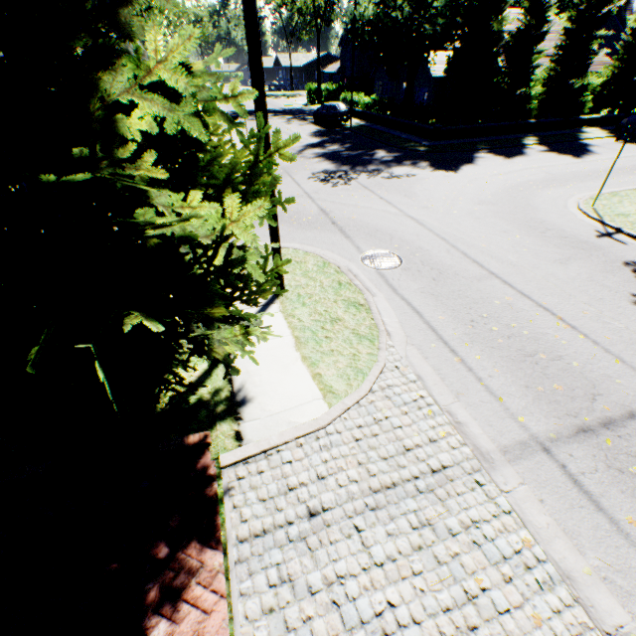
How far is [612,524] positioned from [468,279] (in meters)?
5.45

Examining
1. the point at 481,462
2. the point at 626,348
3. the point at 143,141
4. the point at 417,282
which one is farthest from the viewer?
the point at 417,282

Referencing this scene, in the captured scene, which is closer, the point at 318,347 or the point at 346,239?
the point at 318,347

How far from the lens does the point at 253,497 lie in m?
4.00

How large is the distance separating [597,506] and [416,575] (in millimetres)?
2434

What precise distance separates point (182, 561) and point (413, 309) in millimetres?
5788

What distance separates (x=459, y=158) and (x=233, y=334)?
1943cm

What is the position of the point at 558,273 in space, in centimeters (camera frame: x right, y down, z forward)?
(613, -113, 809)

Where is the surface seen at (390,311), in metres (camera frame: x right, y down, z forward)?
(1.58, -0.14, 6.96)

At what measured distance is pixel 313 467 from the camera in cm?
425

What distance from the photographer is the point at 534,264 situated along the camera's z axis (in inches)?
334

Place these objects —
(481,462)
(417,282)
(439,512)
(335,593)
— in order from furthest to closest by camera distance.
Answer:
(417,282) → (481,462) → (439,512) → (335,593)

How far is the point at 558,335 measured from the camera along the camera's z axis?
6.26 meters

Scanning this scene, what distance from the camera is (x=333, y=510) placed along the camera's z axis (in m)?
3.84

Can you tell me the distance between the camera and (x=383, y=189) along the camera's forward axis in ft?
45.5

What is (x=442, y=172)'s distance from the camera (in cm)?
1582

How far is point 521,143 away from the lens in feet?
67.7

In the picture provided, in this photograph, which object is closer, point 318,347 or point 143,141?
point 143,141

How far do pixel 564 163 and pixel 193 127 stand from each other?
2106 cm

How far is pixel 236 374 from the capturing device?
12.0 feet

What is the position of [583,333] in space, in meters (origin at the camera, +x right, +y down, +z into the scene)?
(5.26, 0.30, 6.29)

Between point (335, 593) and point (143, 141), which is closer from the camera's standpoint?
point (143, 141)

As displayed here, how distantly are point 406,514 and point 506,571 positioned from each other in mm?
1078
